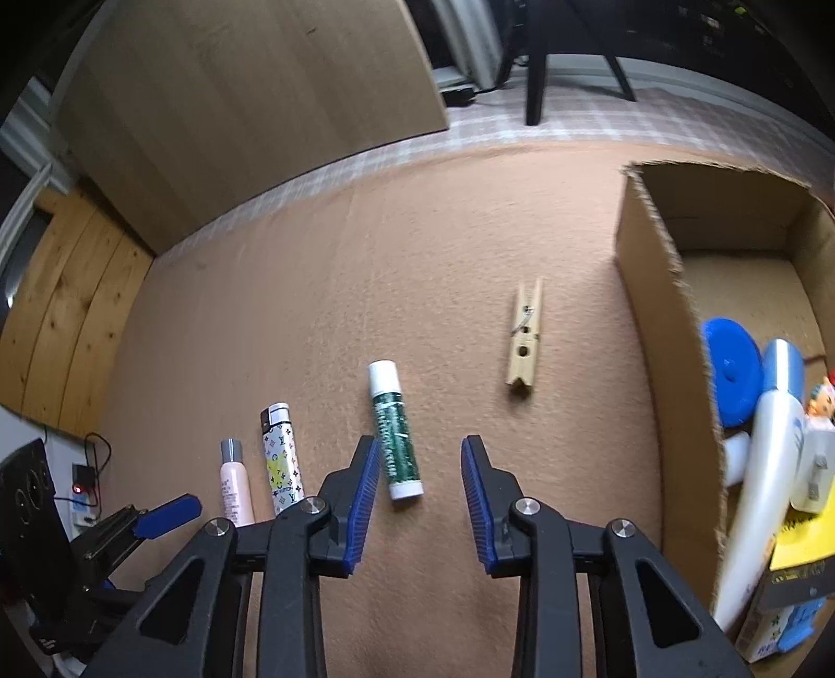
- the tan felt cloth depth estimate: 0.215 metres
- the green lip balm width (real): 0.016 metres
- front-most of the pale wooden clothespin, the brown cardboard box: the brown cardboard box
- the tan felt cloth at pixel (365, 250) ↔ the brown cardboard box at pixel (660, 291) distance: 0.184 metres
